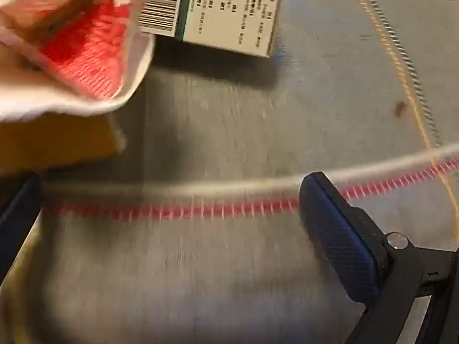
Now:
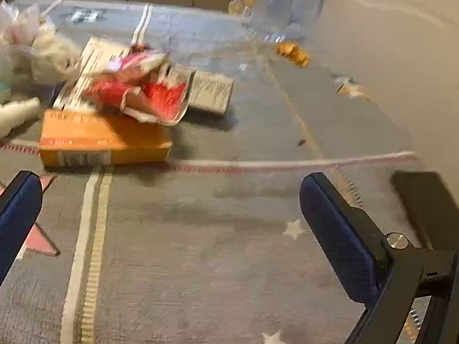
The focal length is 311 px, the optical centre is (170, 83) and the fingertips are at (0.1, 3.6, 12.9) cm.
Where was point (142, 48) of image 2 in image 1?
out of view
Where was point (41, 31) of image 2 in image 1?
out of view
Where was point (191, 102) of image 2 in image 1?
[191, 37]
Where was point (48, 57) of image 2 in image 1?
out of view
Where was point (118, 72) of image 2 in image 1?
[10, 5]
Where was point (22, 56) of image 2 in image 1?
out of view
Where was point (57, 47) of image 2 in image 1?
out of view
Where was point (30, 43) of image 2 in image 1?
out of view
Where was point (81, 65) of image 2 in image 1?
out of view
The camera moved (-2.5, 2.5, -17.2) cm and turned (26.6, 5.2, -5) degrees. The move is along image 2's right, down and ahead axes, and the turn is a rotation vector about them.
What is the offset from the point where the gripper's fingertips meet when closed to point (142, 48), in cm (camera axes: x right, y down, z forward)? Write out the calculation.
Match in image 1: out of view, so can't triangulate
Depth ≈ 38.2 cm
Right of the camera ≈ -3.6 cm
Down from the camera ≈ -4.4 cm
Offset = (right, down, depth) − fingertips = (-3.6, -4.4, 38.2) − (0.1, 3.6, 12.9) = (-3.7, -8.0, 25.3) cm
Would the fingertips close on that exact spot? no
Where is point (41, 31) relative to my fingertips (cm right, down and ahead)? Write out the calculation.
Match in image 1: out of view, so can't triangulate
Depth ≈ 32.0 cm
Right of the camera ≈ -14.4 cm
Down from the camera ≈ -5.8 cm
Offset = (right, down, depth) − fingertips = (-14.4, -5.8, 32.0) − (0.1, 3.6, 12.9) = (-14.5, -9.4, 19.1) cm
Would the fingertips close on that exact spot? no
